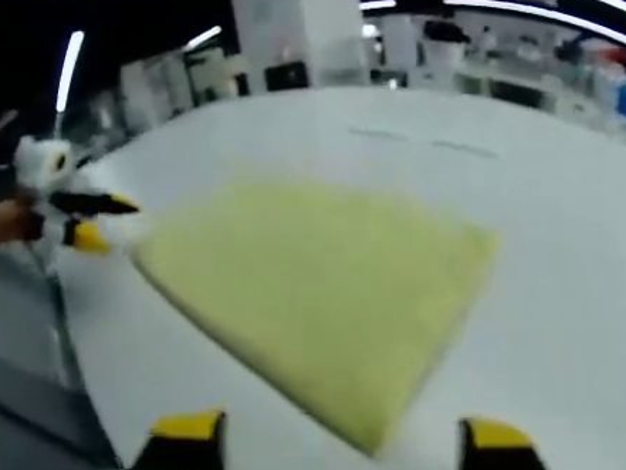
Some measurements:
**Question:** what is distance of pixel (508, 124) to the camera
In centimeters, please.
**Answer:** Roughly 56.5 centimeters

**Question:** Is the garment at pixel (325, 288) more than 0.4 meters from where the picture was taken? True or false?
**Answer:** False

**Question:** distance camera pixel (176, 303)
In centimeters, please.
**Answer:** Roughly 24.8 centimeters

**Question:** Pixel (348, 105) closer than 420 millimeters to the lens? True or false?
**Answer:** False

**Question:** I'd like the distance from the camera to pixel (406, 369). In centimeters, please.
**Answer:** Roughly 15.9 centimeters

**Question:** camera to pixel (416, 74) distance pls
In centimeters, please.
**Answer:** Roughly 208.1 centimeters

